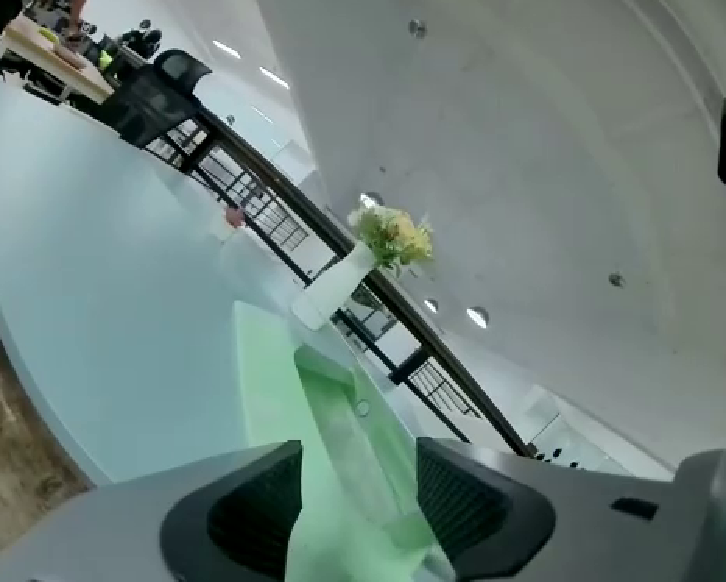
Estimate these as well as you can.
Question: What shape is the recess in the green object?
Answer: The recess is long and narrow, like a trough.

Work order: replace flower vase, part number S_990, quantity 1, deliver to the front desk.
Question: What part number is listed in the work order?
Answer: The part number listed is S_990.

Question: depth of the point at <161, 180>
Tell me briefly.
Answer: I'd say 45.3 cm.

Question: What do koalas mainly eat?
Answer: Eucalyptus leaves

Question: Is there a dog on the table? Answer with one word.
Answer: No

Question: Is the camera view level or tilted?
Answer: The view is strongly tilted, with the railing running diagonally across the picture.

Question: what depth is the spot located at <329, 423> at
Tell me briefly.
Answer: Roughly 29.1 cm.

